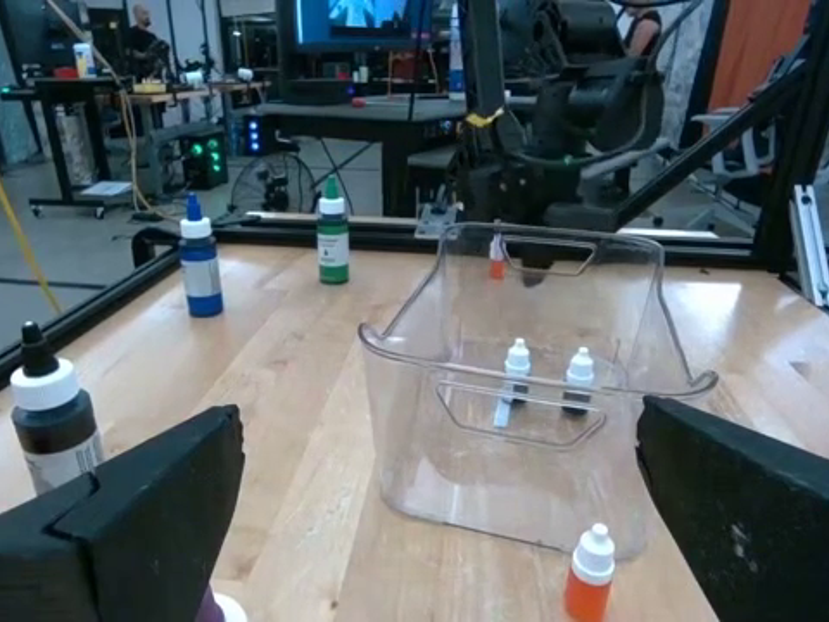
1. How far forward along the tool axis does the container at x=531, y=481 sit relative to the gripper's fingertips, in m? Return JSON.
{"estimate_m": 0.139}
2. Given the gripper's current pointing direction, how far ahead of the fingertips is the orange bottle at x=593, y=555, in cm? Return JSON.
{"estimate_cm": 8.9}
